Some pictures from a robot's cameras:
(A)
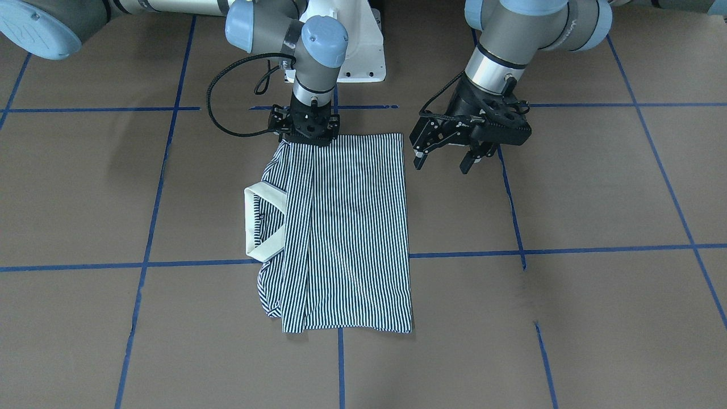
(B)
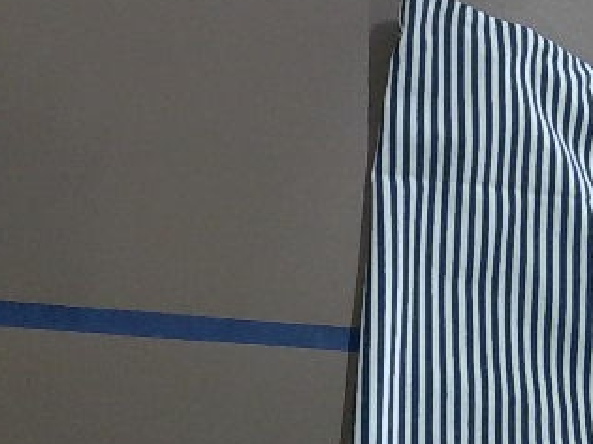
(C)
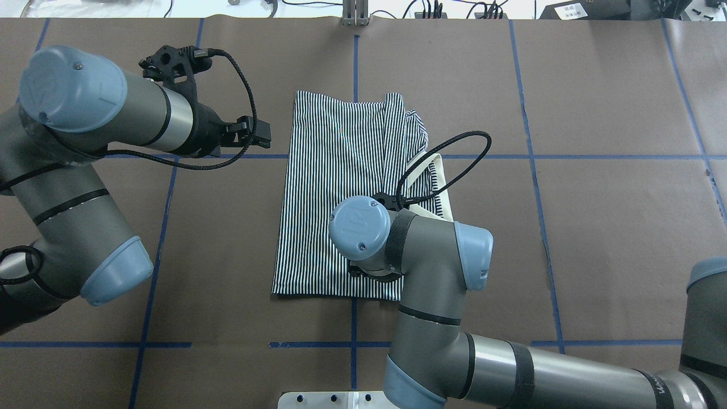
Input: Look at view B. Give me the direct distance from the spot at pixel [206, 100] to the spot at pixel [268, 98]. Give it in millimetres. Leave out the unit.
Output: 27
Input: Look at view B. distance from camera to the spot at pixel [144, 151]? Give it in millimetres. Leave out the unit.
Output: 374
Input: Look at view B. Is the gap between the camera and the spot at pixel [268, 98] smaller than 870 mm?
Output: Yes.
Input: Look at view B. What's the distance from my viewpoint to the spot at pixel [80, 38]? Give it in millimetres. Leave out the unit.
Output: 382
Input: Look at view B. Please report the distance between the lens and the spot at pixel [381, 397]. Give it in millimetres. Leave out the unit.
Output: 362
